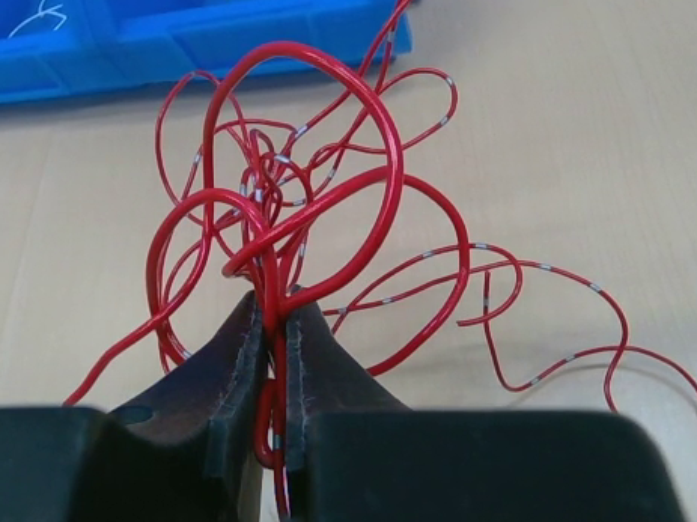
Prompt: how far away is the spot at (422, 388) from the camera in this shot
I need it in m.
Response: approximately 0.227m

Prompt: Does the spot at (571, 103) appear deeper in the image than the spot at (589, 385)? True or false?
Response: true

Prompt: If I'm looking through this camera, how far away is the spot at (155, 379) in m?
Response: approximately 0.255m

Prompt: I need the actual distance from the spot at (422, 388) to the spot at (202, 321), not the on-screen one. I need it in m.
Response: approximately 0.101m

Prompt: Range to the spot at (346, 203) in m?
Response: approximately 0.271m

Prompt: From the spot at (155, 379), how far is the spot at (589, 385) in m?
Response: approximately 0.171m

